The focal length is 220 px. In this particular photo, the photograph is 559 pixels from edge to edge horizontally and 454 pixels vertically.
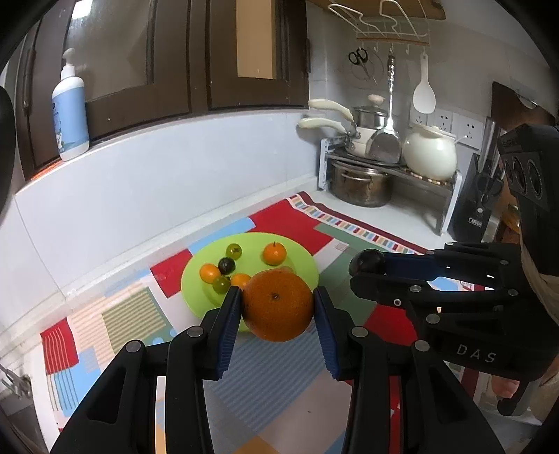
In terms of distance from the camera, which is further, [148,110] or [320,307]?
[148,110]

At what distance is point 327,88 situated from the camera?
1.749 feet

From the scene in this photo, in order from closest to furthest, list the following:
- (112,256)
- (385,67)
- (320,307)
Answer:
1. (320,307)
2. (112,256)
3. (385,67)

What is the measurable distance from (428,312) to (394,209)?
1.870 ft

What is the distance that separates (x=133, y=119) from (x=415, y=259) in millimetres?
458

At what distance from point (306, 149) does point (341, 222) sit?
240mm

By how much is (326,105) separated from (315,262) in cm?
38.2

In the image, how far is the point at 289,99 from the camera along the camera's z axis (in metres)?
0.54

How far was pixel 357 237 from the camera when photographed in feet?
1.47

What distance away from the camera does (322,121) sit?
1.593 ft

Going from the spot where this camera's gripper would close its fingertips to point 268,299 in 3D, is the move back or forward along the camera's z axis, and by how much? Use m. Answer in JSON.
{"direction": "back", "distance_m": 0.026}

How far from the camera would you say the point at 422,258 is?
4.99 inches

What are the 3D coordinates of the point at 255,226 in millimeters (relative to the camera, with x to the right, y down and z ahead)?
(-48, -23, 470)

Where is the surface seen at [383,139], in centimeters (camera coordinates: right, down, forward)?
(27.3, -25.1, 46.2)

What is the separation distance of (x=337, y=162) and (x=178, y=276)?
49.1 cm

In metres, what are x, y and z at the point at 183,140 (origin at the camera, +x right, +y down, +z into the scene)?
(-0.163, -0.170, 0.324)

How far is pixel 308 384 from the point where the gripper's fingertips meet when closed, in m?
0.16

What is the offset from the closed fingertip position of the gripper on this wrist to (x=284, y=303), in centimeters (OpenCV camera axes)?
(0.4, -0.2, -2.8)

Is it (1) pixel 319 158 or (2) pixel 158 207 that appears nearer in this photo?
(2) pixel 158 207

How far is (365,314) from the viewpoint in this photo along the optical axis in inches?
11.14

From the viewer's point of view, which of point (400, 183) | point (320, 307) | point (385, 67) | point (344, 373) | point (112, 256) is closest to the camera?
point (344, 373)

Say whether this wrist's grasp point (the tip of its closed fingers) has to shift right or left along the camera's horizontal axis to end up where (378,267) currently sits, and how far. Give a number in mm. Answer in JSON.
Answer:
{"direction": "right", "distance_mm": 71}

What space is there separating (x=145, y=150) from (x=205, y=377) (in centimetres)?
34.5

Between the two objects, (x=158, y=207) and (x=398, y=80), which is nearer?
(x=158, y=207)

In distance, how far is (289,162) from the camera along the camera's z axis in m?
0.55

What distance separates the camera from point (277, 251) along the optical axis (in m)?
0.36

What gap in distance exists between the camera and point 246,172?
18.15 inches
